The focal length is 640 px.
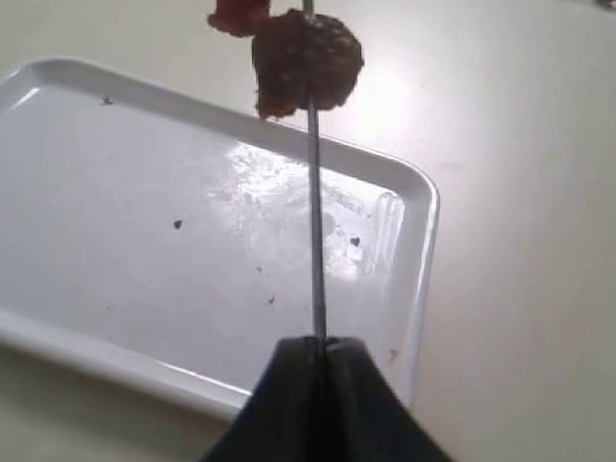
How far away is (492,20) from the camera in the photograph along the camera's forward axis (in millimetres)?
581

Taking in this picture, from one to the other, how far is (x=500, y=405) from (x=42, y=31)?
0.361 m

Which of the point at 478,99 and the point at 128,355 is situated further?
the point at 478,99

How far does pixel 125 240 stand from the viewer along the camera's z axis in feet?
1.002

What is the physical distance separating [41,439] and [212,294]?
0.090 m

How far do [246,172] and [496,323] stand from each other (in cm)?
15.5

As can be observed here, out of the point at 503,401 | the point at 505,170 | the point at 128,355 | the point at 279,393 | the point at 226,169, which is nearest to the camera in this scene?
the point at 279,393

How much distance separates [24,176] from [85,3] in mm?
196

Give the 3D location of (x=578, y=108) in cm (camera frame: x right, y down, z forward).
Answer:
(20.8, -9.4, 49.1)

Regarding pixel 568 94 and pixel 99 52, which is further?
pixel 568 94

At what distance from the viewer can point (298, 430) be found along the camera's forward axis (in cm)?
8.4

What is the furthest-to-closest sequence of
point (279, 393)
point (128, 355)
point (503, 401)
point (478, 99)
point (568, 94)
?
1. point (568, 94)
2. point (478, 99)
3. point (503, 401)
4. point (128, 355)
5. point (279, 393)

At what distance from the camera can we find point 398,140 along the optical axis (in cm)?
41.4

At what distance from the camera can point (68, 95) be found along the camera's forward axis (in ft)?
1.238

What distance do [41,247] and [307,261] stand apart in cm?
12.3

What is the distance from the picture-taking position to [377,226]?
13.70 inches

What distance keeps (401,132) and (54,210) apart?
0.221 meters

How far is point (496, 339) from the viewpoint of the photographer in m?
0.308

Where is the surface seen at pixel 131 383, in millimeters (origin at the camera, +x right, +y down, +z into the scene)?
(-67, 58, 248)

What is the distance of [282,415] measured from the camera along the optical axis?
0.287 feet

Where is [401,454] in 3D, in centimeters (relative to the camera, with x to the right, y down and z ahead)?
(1.1, 2.7, 7.8)

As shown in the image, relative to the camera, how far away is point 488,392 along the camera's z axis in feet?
0.936

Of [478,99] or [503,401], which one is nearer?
[503,401]
